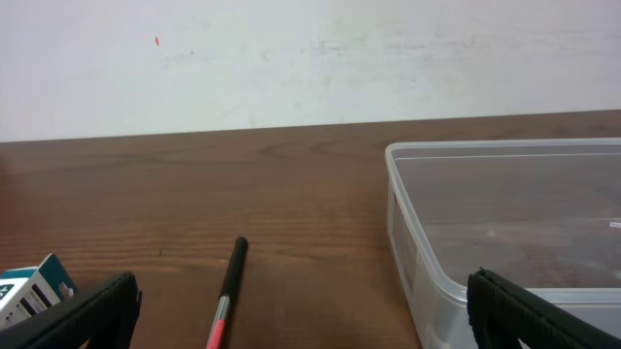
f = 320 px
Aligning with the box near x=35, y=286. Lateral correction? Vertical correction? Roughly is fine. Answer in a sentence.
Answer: The planar move that aligns the end effector with the box near x=35, y=286 is 8 in to the left and 4 in down.
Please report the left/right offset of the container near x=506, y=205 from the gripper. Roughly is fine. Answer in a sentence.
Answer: The left/right gap between the gripper fingers and the container near x=506, y=205 measures 8 in to the right.
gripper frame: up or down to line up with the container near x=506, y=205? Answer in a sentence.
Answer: In the tool frame, pointing straight at the container near x=506, y=205 requires the gripper to move down.
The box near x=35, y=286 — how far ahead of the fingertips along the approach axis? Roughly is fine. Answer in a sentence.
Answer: The along-axis distance from the fingertips to the box near x=35, y=286 works out to 4 in.
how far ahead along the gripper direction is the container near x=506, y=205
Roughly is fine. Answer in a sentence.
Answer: Ignoring sideways offset, the container near x=506, y=205 is ahead of the fingertips along the gripper's axis by 9 in.
